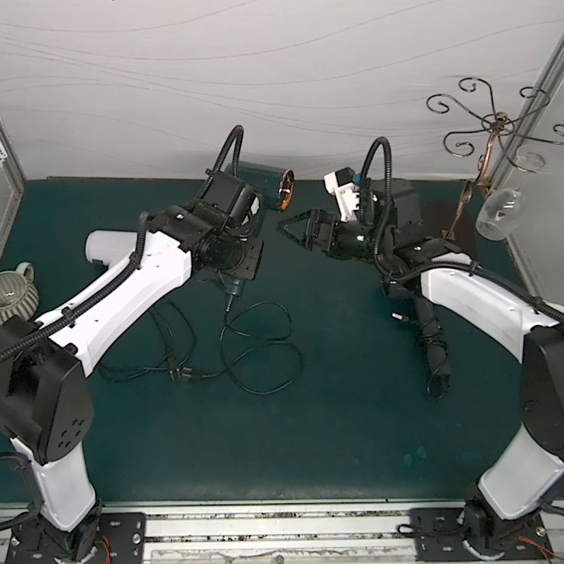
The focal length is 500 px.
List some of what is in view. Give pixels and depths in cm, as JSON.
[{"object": "clear wine glass", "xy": [499, 211], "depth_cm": 87.4}, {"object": "green dryer black cord", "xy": [188, 377], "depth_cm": 91.4}, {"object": "metal glass holder stand", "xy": [502, 132], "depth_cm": 88.6}]
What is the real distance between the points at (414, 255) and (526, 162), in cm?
30.5
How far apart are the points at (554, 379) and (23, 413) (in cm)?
50.6
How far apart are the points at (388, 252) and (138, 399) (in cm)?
52.5
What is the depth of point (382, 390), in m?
0.907
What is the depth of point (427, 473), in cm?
82.8
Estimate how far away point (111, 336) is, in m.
0.517
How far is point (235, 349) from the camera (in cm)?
95.7
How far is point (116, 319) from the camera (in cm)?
51.4
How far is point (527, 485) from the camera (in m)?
0.582
